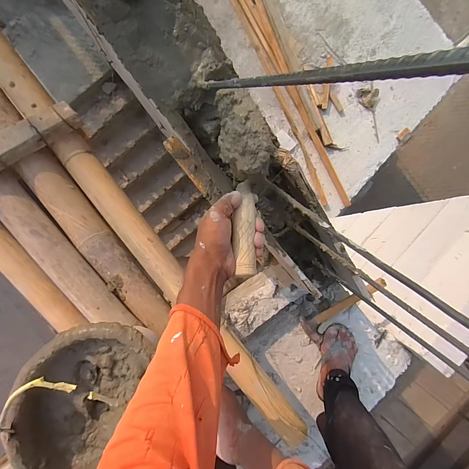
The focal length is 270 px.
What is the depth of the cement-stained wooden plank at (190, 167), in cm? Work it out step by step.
Edge pixels: (167, 138), (210, 191)
Real size ≈ 14.8 cm
Apparent size = sqrt((210 - 167)^2 + (191 - 138)^2) = 68 px
Distance = focal length * real size / apparent size = 270 * 14.8 / 68 = 58.8 cm
